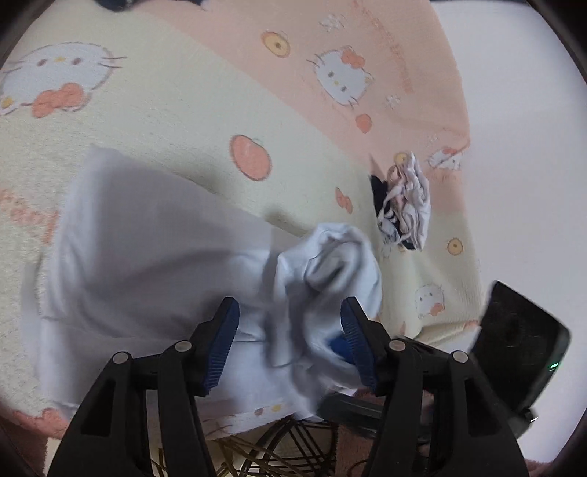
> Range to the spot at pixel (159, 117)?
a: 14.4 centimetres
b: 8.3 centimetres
a: 14.4 centimetres
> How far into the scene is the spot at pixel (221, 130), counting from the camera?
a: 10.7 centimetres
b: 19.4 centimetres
b: 19.4 centimetres
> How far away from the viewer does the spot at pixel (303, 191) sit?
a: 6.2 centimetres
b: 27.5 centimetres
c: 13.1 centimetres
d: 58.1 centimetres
b: 27.5 centimetres
